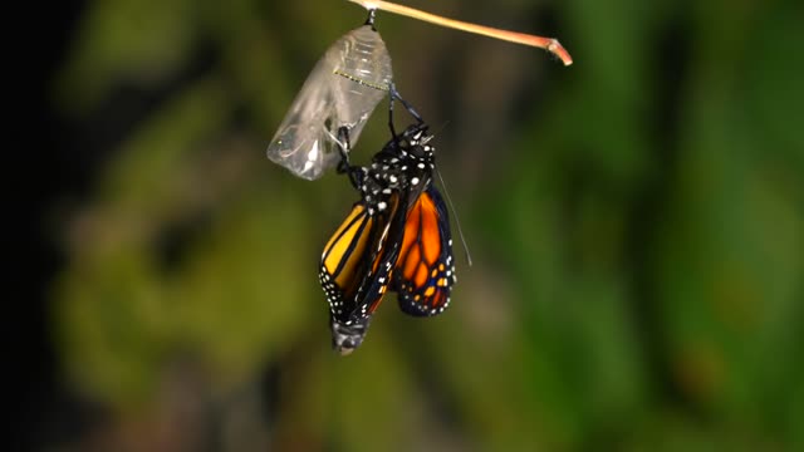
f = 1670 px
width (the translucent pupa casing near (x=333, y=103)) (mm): 11
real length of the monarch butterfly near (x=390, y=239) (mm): 44
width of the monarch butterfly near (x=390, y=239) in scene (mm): 19
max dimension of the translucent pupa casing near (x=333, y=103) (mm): 25
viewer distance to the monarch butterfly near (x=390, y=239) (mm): 281
